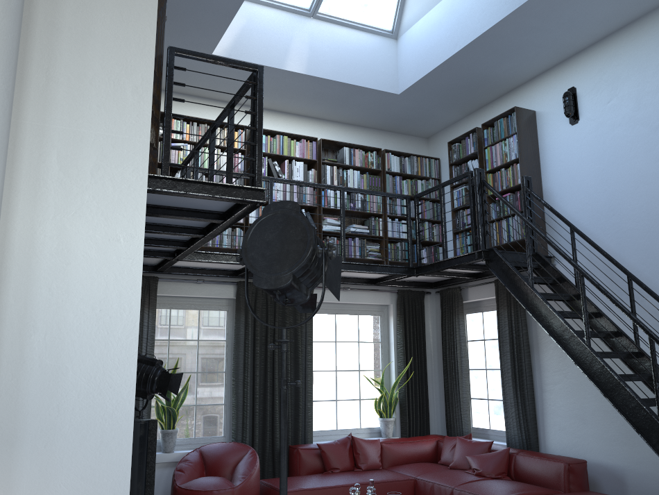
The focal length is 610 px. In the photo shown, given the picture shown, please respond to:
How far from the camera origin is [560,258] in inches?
245

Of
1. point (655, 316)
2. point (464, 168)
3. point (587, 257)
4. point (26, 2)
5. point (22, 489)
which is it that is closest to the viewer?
point (22, 489)

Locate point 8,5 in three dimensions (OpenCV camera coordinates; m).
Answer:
(-0.89, -0.67, 1.68)

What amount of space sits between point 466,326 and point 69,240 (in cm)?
638

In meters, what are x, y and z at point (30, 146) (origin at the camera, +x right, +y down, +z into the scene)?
(-0.93, -0.31, 1.89)

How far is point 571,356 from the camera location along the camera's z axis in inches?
195

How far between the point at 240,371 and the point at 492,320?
2.99 metres

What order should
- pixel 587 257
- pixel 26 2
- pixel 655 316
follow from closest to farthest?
pixel 26 2 < pixel 655 316 < pixel 587 257

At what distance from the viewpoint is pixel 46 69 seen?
6.41ft

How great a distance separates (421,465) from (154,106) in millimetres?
4858

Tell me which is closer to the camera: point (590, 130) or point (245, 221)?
point (590, 130)

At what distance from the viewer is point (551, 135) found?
6.45m

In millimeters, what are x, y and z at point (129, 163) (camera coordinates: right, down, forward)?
(-660, -277, 2018)

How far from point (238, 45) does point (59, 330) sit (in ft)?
16.5

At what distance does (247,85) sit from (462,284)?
4.38 metres

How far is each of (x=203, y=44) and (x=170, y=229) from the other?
2240 millimetres

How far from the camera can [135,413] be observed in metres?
6.09

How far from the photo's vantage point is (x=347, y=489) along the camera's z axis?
5934 mm

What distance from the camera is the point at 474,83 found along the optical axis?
22.5 feet

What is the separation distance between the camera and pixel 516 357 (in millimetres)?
6510

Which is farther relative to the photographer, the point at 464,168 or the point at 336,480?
the point at 464,168

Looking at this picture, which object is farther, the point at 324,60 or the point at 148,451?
the point at 324,60

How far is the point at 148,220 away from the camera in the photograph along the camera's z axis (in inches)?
178
